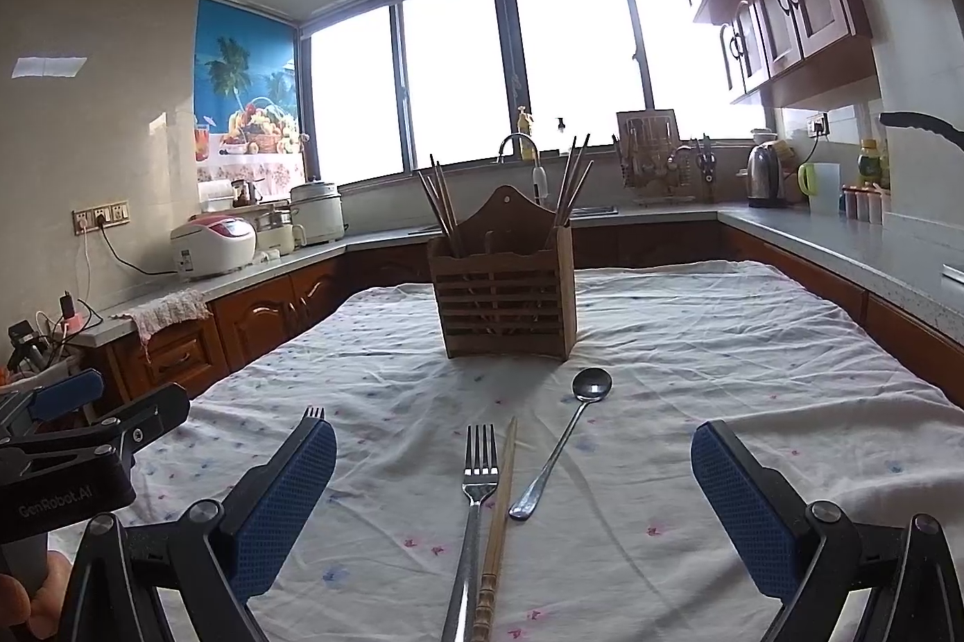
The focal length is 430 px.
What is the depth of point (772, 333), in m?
0.41
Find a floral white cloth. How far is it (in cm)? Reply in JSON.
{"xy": [631, 611], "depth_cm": 15.0}
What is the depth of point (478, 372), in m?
0.44
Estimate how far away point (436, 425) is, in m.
0.34
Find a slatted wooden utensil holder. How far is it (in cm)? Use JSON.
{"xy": [508, 298], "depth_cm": 45.2}
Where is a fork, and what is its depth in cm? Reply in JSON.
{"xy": [480, 467], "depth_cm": 27.6}
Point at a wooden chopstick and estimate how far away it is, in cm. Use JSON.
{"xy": [492, 564], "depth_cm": 19.1}
